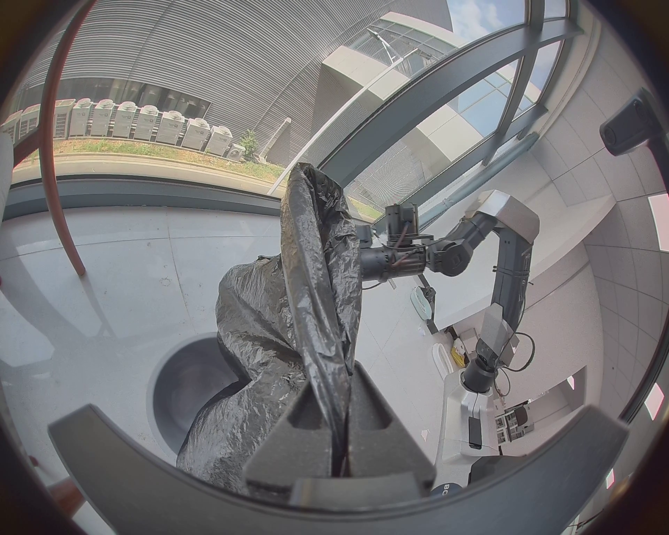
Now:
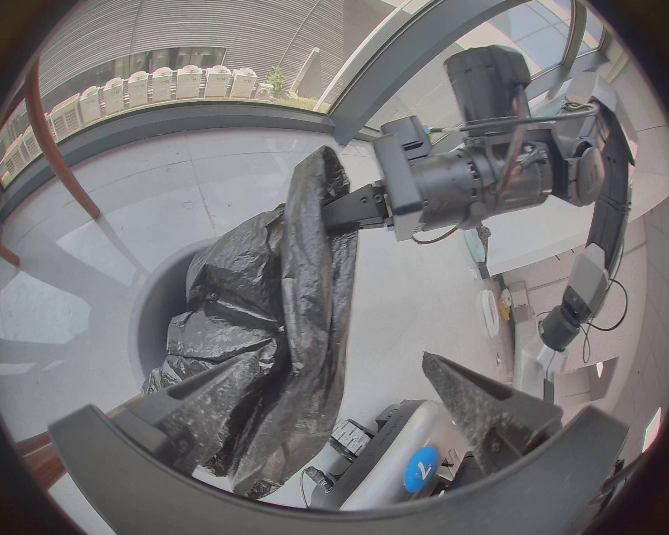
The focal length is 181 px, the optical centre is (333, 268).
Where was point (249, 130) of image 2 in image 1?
[220, 214]
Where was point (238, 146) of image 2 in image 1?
[210, 229]
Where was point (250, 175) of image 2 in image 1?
[218, 258]
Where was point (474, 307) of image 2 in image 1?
[424, 362]
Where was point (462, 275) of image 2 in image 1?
[410, 335]
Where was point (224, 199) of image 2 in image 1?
[196, 279]
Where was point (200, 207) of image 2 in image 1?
[176, 285]
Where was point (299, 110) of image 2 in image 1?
[264, 196]
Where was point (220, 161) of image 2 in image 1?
[194, 242]
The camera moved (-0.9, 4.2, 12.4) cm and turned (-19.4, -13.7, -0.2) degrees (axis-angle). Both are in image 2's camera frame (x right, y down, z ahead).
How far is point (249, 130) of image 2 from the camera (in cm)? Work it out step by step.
Match in image 1: (220, 214)
Lens distortion: too large to triangulate
Estimated depth ~ 51.3 cm
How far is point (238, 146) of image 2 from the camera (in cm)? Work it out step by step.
Match in image 1: (210, 229)
Lens distortion: too large to triangulate
Estimated depth ~ 47.4 cm
